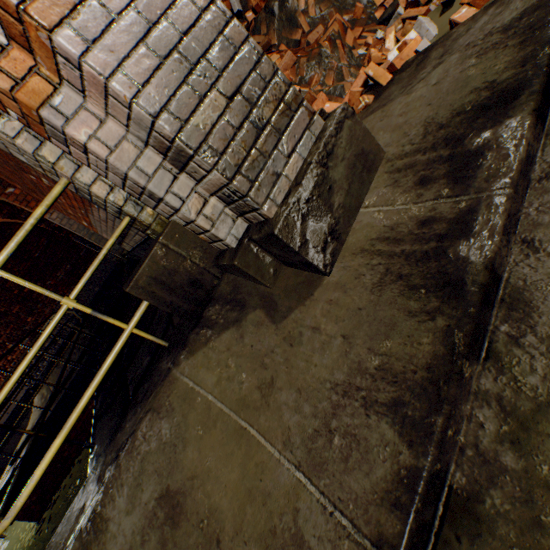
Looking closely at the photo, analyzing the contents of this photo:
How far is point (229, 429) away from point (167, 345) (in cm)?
85

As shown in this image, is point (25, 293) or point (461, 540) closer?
point (461, 540)

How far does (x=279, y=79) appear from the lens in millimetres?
1383

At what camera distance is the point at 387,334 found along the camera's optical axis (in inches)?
42.0

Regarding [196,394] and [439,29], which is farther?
[439,29]

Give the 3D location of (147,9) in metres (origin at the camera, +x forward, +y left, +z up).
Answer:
(1.07, 0.50, 1.03)

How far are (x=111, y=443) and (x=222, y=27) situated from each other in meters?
2.37

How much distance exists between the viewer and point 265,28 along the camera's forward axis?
3.86m

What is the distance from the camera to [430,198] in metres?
1.26

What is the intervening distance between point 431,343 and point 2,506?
9.34ft

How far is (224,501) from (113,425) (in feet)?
7.44

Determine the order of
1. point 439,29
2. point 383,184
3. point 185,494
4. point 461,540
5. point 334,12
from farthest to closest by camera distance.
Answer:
1. point 334,12
2. point 439,29
3. point 383,184
4. point 185,494
5. point 461,540

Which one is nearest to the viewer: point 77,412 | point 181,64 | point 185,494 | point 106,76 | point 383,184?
point 106,76

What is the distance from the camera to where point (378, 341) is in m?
1.08

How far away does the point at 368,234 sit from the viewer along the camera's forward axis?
1.41 meters

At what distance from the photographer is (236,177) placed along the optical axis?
4.18 ft

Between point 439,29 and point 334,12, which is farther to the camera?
point 334,12

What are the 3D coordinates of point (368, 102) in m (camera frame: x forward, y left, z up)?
(2.28, -0.77, 1.43)

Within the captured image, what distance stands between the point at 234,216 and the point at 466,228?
3.65 feet

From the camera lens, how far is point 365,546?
779mm

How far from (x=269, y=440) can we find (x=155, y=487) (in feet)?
2.25

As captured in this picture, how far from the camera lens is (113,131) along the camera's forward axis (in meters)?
1.26

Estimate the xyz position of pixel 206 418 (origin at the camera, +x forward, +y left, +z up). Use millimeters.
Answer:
(1412, 351, -735)
